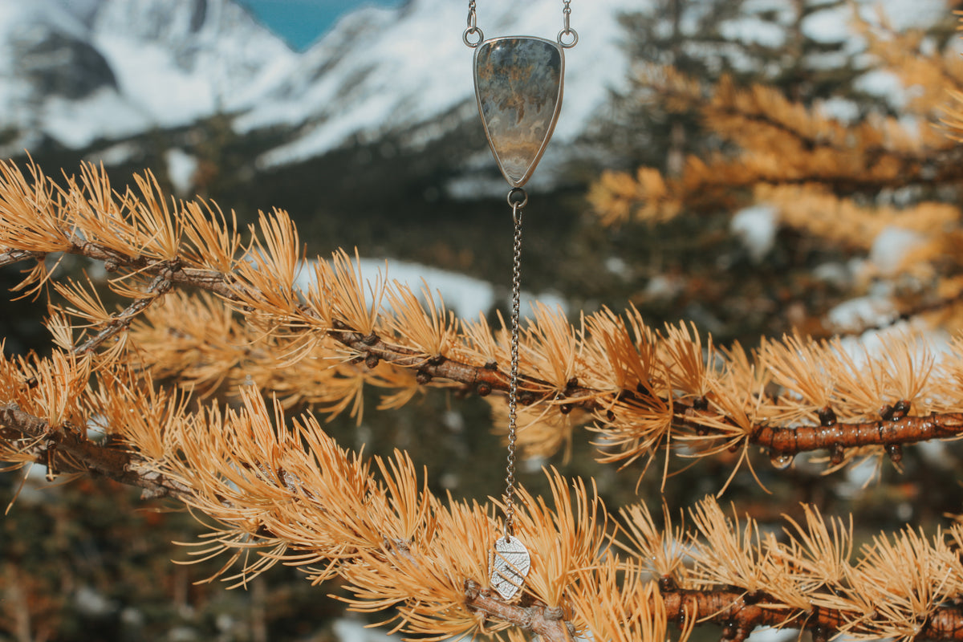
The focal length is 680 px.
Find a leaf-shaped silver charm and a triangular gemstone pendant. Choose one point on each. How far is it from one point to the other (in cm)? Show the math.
Leaf-shaped silver charm: pixel (509, 566), depth ≈ 13.9 cm
Triangular gemstone pendant: pixel (519, 99), depth ≈ 17.6 cm
Offset in the image plane ≈ 10.8 cm
Depth offset = 17.6 - 13.9 = 3.7 cm
Distance = √(offset in the image plane² + depth offset²) = √(10.8² + 3.7²) = 11.4 cm
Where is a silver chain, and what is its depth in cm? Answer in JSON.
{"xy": [514, 370], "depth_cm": 15.4}
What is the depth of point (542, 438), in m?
0.20
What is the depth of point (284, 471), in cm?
14.9
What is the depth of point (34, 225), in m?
0.15
